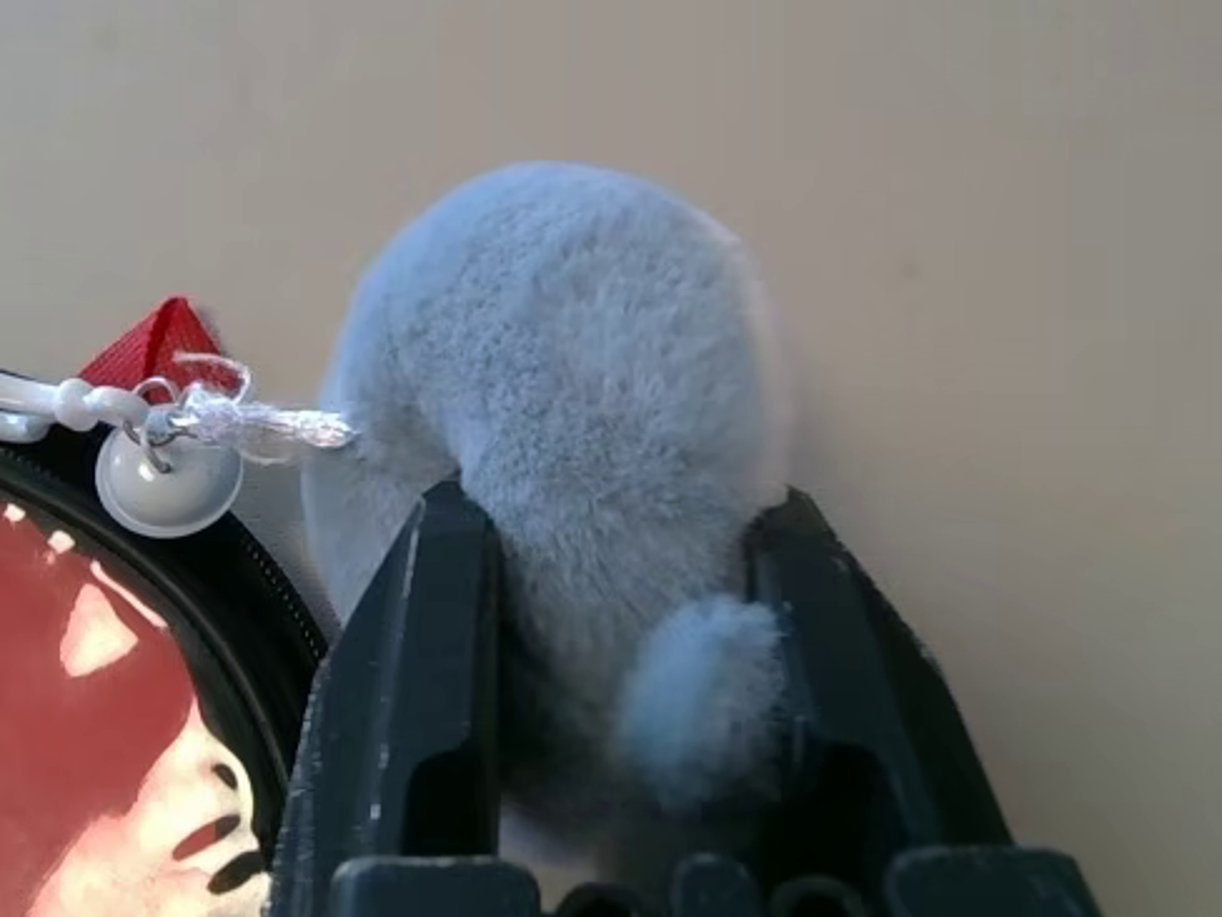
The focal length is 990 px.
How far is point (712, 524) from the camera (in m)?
0.107
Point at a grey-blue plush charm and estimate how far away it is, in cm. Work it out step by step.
Position in the image: (554, 347)
Edges: (537, 844), (551, 165)
Apparent span = √((551 - 537)² + (844 - 165)²) = 679 px
Physical span ≈ 7.9 cm
Depth = focal length × physical span / apparent span = 990 × 7.9 / 679 = 11.5 cm
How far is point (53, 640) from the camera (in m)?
0.143
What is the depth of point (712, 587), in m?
0.105
